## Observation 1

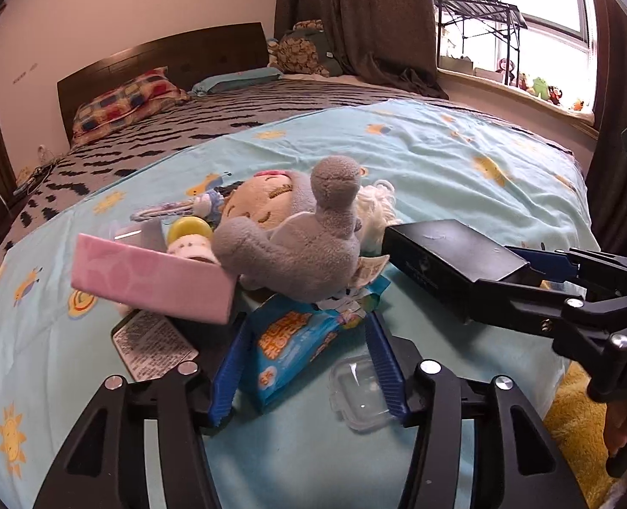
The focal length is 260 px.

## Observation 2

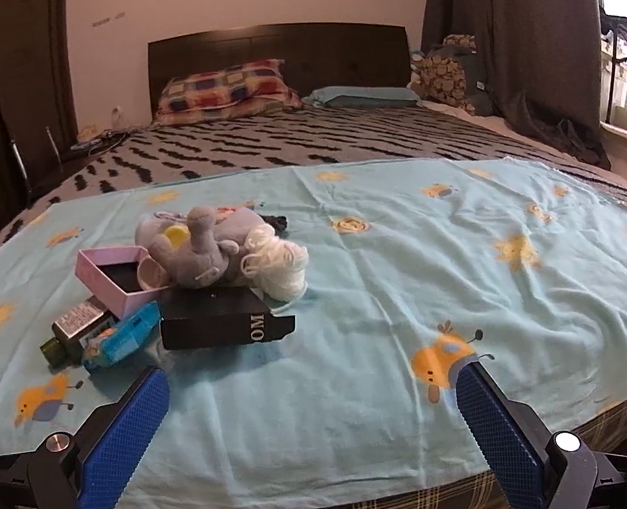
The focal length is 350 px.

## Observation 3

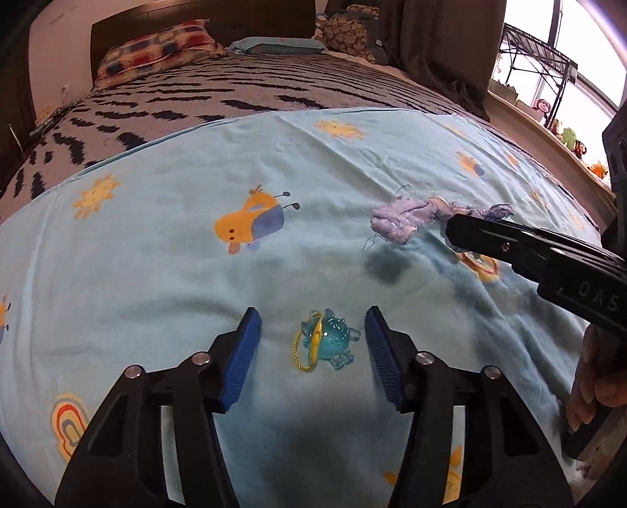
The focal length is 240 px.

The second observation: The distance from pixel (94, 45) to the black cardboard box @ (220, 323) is 86.5 in.
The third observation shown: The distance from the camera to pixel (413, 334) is 4.5 in.
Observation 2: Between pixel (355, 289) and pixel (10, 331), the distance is 13.3 in.
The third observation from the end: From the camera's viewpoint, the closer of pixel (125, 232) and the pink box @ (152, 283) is the pink box @ (152, 283).
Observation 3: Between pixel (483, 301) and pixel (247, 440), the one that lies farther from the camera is pixel (483, 301).
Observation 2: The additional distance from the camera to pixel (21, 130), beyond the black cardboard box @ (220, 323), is 36.0 in.
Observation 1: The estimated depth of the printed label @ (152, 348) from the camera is 4.1 in.
